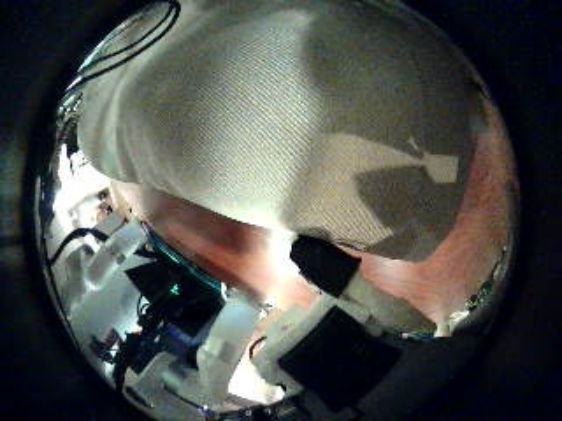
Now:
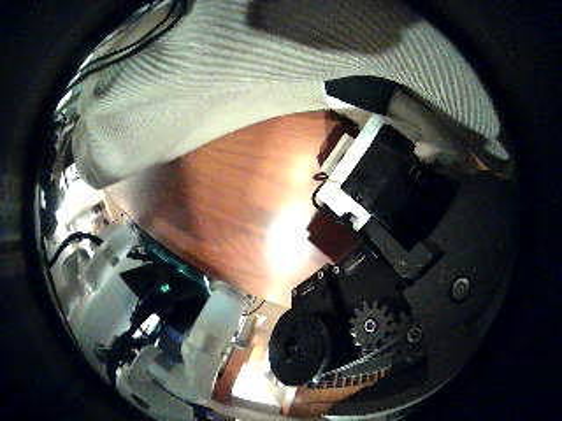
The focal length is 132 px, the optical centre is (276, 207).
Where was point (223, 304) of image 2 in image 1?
[240, 312]
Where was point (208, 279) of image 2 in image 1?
[224, 286]
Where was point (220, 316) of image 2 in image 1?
[236, 324]
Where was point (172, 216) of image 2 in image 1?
[211, 237]
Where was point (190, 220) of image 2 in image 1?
[240, 246]
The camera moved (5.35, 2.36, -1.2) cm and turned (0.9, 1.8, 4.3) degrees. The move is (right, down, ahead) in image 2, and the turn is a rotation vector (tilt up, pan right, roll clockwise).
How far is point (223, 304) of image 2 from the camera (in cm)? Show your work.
Match in image 1: (240, 312)
Lens distortion: too large to triangulate
Estimated depth ~ 25.5 cm
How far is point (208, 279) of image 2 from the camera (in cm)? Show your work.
Match in image 1: (224, 286)
Lens distortion: too large to triangulate
Estimated depth ~ 28.6 cm
